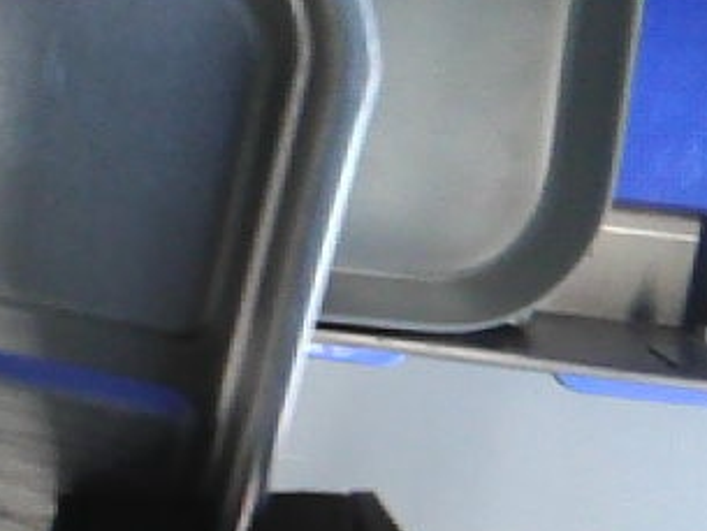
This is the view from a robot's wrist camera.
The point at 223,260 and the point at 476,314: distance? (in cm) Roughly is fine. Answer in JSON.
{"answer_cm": 15}

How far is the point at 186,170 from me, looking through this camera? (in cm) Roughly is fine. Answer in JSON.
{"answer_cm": 12}

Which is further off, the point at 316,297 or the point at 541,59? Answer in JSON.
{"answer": "point at 541,59"}

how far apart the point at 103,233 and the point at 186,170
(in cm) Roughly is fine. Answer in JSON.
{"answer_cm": 1}

